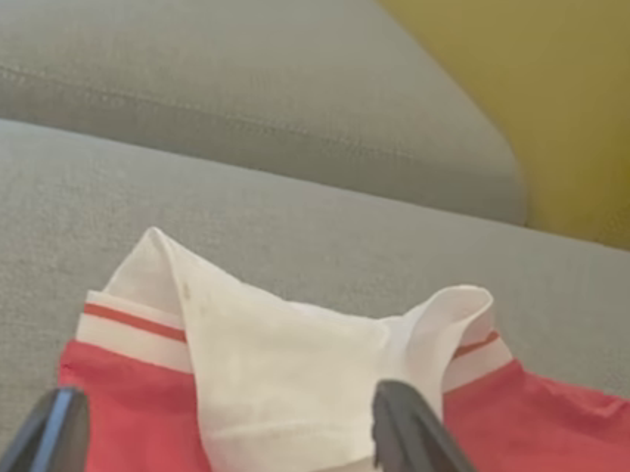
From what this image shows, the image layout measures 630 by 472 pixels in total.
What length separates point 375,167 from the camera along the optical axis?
631 mm

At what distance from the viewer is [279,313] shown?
22.8cm

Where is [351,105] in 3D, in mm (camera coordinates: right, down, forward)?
(29, -109, 645)

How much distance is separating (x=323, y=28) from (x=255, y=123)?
0.233 m

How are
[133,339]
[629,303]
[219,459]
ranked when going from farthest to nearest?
1. [629,303]
2. [133,339]
3. [219,459]

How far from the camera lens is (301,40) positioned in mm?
704

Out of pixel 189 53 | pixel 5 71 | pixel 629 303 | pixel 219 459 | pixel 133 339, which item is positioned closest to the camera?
pixel 219 459

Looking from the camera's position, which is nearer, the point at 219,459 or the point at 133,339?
the point at 219,459

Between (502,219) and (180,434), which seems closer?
(180,434)

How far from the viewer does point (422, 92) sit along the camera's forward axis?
2.427 ft

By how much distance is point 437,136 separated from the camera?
681 millimetres

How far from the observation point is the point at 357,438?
21.2 centimetres

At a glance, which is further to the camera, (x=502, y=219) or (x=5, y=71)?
(x=502, y=219)

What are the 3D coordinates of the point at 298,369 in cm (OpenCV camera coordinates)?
(-0.5, 4.1, 22.0)

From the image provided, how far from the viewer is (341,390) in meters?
0.222

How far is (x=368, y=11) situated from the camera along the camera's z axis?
94.3 centimetres

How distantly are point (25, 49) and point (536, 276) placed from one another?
38.3 cm

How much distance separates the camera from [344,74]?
67.6 centimetres

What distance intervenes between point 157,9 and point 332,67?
161mm

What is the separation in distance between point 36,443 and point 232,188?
29.7cm

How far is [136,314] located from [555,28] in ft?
2.275

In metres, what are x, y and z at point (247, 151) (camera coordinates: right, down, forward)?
(-0.054, -0.065, 0.580)
